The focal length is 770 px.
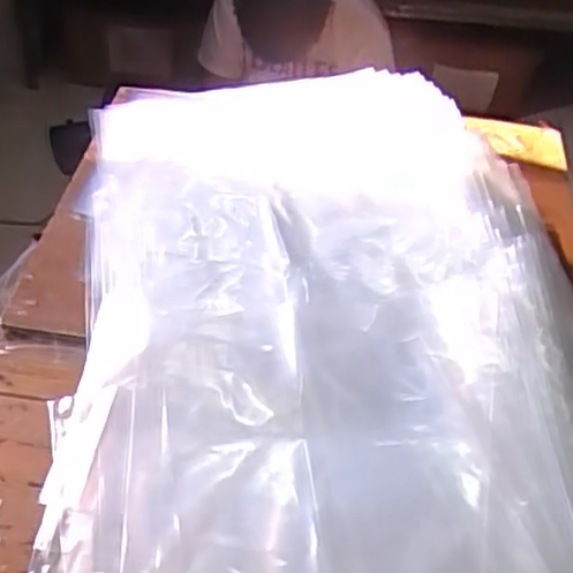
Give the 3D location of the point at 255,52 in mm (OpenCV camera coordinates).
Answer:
(-77, -558, 1855)

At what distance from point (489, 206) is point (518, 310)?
124 mm

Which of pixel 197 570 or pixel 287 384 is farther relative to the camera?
pixel 287 384

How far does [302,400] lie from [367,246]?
0.189 metres

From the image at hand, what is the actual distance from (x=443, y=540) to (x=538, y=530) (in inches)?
2.84

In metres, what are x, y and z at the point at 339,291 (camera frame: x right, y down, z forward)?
(0.049, 0.005, 0.737)

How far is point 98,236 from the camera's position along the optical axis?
31.25 inches

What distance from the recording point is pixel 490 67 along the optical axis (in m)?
2.394

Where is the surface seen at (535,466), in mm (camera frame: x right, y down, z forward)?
(197, 143, 622)

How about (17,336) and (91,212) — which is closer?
(17,336)

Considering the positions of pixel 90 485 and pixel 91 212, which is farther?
pixel 91 212

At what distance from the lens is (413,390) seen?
0.669m

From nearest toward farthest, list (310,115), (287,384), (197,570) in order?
(197,570) → (287,384) → (310,115)

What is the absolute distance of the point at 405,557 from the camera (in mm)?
575

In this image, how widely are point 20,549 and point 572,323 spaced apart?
50.3 centimetres

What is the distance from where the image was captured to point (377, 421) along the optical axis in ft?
2.131

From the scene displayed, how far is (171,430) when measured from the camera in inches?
24.66

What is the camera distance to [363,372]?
67.9cm

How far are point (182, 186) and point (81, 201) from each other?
0.367ft

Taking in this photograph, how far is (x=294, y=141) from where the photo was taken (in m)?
1.105

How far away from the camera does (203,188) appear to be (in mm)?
827

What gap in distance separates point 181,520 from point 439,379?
0.254m

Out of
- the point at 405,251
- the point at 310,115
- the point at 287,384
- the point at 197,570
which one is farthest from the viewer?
the point at 310,115
